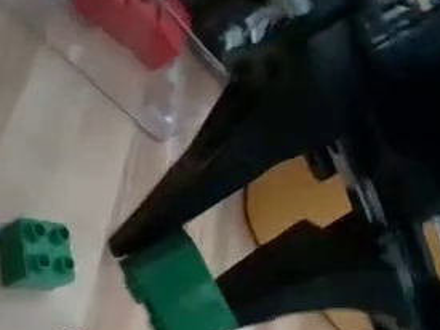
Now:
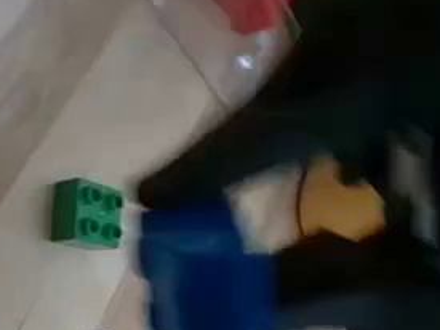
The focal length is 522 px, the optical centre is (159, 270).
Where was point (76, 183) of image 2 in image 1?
[18, 223]
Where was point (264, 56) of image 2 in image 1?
[178, 89]
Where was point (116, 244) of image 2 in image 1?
[71, 276]
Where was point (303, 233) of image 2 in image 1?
[260, 244]
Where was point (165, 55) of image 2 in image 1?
[84, 96]
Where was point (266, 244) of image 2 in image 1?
[226, 260]
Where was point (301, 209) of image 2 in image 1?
[250, 215]
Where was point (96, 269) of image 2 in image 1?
[57, 309]
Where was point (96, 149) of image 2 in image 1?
[33, 191]
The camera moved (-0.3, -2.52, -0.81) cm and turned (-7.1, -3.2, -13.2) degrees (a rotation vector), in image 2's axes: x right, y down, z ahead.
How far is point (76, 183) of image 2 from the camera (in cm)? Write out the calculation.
Match in image 1: (18, 223)
Lens distortion: small
With the camera's turn undone = (18, 223) rotated by (7.1, 3.2, 13.2) degrees = (68, 130)
Disparity in y = 130 - 183 = -53 px
Pixels from centre = 130 - 270 = -140 px
Depth = (focal length * move down - pixels from centre * move ahead) / disparity = (522 * (-2.52) - (-140) * (-0.81)) / (-53) = (-1315.44 - 113.4) / (-53) = -1428.84 / (-53) = 27.0 cm
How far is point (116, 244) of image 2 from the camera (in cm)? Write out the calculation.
Match in image 1: (71, 276)
Lens distortion: small
With the camera's turn undone = (71, 276) rotated by (7.1, 3.2, 13.2) degrees = (108, 195)
Disparity in y = 195 - 244 = -49 px
Pixels from centre = 195 - 270 = -75 px
Depth = (focal length * move down - pixels from centre * move ahead) / disparity = (522 * (-2.52) - (-75) * (-0.81)) / (-49) = (-1315.44 - 60.75) / (-49) = -1376.19 / (-49) = 28.1 cm
